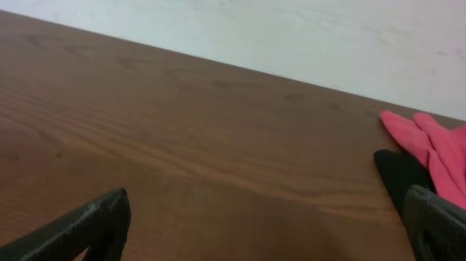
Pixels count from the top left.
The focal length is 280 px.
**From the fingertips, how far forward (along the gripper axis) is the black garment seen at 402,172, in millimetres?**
248 millimetres

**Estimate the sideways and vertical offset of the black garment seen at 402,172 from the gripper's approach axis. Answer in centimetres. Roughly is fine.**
19 centimetres right / 18 centimetres down

